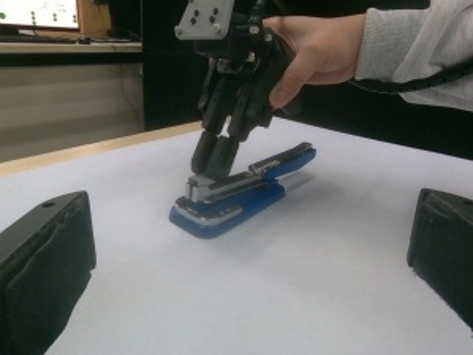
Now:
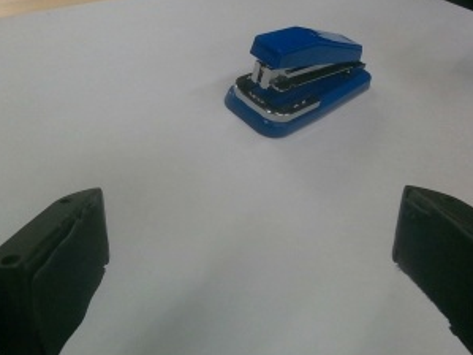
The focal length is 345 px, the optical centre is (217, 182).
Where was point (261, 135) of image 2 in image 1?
[199, 238]
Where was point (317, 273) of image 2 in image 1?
[247, 330]
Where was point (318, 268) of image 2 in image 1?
[248, 326]
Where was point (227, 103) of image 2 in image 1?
[170, 218]
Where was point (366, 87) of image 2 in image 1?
[280, 196]
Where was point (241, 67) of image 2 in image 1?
[182, 193]
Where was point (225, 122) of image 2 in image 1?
[169, 232]
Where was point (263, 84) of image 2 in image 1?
[194, 199]
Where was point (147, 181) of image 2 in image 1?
[106, 280]
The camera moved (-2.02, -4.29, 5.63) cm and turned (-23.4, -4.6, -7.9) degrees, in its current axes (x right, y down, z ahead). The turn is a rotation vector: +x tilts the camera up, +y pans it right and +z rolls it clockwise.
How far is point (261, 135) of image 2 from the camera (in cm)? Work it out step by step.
In image 1: (199, 238)
Lens distortion: small
Without the rotation = (199, 238) rotated by (23.4, 4.6, 7.9) degrees = (229, 94)
Parallax in y = 94 - 135 = -41 px
Pixels from centre = 94 - 182 = -88 px
Depth = (focal length × move down - pixels from centre × move ahead) / parallax = (345 × (-4.29) - (-88) × 5.63) / (-41) = (-1480.05 - (-495.44)) / (-41) = -984.61 / (-41) = 24.0 cm
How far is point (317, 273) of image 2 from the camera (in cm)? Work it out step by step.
In image 1: (247, 330)
Lens distortion: small
Without the rotation = (247, 330) rotated by (23.4, 4.6, 7.9) degrees = (262, 186)
Parallax in y = 186 - 273 = -87 px
Pixels from centre = 186 - 182 = 4 px
Depth = (focal length × move down - pixels from centre × move ahead) / parallax = (345 × (-4.29) - 4 × 5.63) / (-87) = (-1480.05 - 22.52) / (-87) = -1502.57 / (-87) = 17.3 cm
